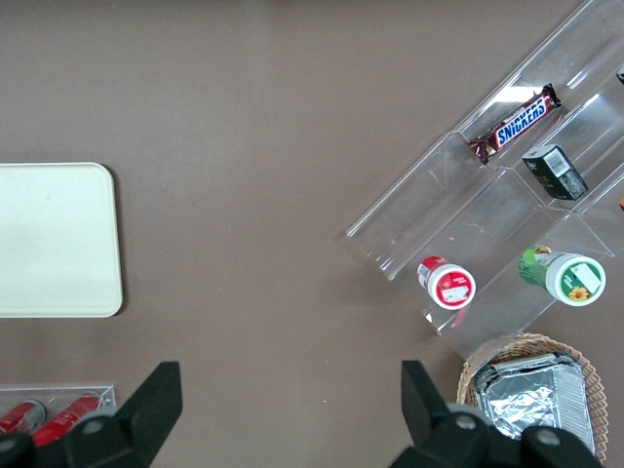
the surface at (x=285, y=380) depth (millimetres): 655
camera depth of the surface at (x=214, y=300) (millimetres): 640
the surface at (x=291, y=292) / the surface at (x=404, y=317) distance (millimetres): 189
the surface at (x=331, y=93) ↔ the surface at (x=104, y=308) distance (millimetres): 510
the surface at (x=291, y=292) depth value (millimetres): 633
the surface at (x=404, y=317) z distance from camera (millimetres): 632
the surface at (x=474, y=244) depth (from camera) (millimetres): 606
